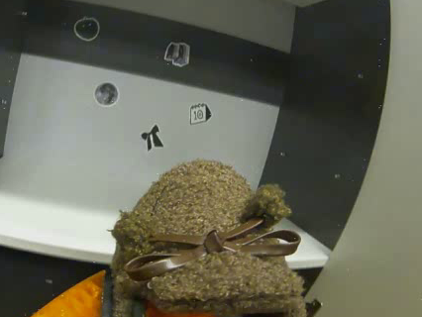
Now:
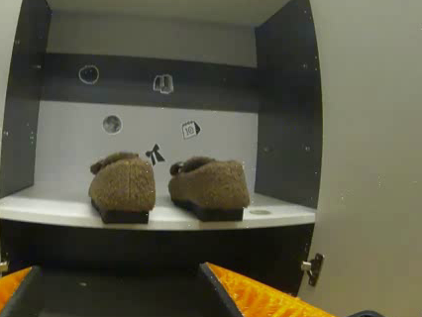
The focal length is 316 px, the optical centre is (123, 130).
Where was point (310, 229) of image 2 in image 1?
[316, 273]
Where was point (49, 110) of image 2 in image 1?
[31, 67]
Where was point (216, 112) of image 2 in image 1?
[233, 97]
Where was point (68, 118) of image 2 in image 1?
[54, 79]
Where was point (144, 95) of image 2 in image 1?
[151, 64]
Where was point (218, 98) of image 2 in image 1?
[238, 82]
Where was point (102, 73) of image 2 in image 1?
[103, 30]
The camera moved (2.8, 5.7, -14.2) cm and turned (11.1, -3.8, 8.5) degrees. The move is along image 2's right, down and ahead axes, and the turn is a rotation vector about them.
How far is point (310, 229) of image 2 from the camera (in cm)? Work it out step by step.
Match in image 1: (316, 273)
Lens distortion: too large to triangulate
Depth ≈ 41.8 cm
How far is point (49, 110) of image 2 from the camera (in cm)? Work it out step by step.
Match in image 1: (31, 67)
Lens distortion: too large to triangulate
Depth ≈ 71.3 cm
